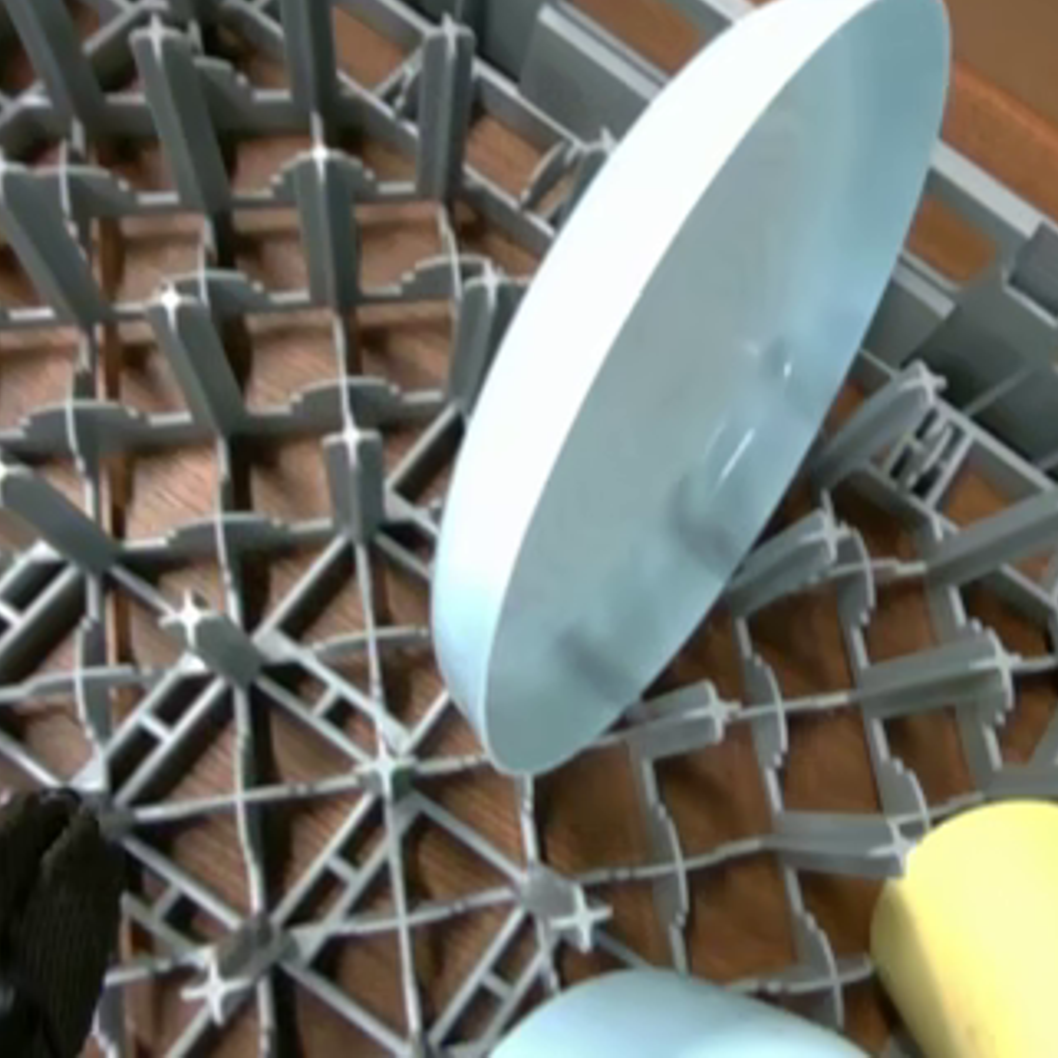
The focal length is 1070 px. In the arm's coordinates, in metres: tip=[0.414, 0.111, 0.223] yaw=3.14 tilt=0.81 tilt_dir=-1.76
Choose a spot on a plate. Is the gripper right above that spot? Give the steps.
Plate: at (693, 367)
Spot straight below the gripper: (468, 841)
Offset right in the image ≈ 0.048 m
Offset up in the image ≈ 0.117 m
Image right, in the arm's axes = (cos(yaw), sin(yaw)) = (cos(3.14), sin(3.14)) = (-1.000, 0.002)
Image up, in the arm's axes = (-sin(yaw), cos(yaw)) = (-0.002, -1.000)
Move = offset right · image right + offset up · image up = 0.048 · (-1.000, 0.002) + 0.117 · (-0.002, -1.000) = (-0.048, -0.117) m
Target = tip + move = (0.414, 0.111) + (-0.048, -0.117) = (0.366, -0.006) m
Distance to move = √((-0.048)² + (-0.117)²) = 0.126 m
Lined up (within 0.02 m)? 0.126 ≥ 0.02, so no
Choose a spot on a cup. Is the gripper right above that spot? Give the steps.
Cup: at (1023, 927)
Spot straight below the gripper: (468, 841)
Offset right in the image ≈ 0.126 m
Offset up in the image ≈ -0.018 m
Image right, in the arm's axes = (cos(yaw), sin(yaw)) = (cos(3.14), sin(3.14)) = (-1.000, 0.002)
Image up, in the arm's axes = (-sin(yaw), cos(yaw)) = (-0.002, -1.000)
Move = offset right · image right + offset up · image up = 0.126 · (-1.000, 0.002) + (-0.018) · (-0.002, -1.000) = (-0.126, 0.018) m
Target = tip + move = (0.414, 0.111) + (-0.126, 0.018) = (0.288, 0.129) m
Distance to move = √((-0.126)² + 0.018²) = 0.127 m
Lined up (within 0.02 m)? 0.127 ≥ 0.02, so no
